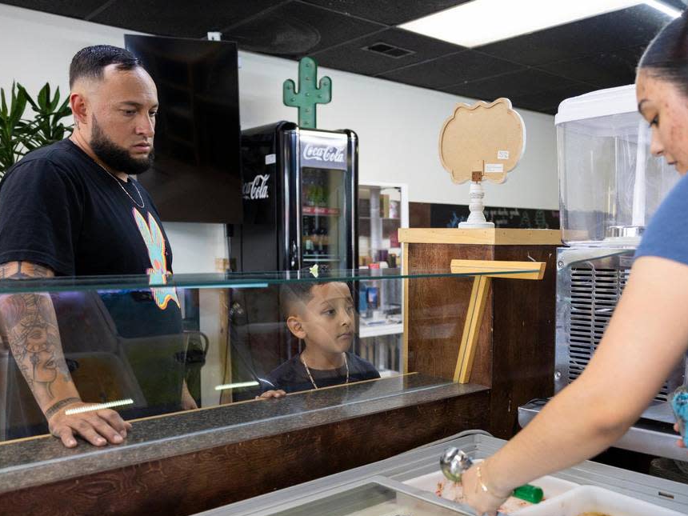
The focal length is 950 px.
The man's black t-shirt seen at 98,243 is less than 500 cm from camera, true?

yes

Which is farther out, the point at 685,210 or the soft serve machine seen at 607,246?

soft serve machine seen at 607,246

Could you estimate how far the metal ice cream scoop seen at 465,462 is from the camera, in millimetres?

1634

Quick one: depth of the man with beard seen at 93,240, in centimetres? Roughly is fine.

234

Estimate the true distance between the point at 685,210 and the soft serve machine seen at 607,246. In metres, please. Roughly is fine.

0.76

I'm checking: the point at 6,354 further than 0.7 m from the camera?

yes

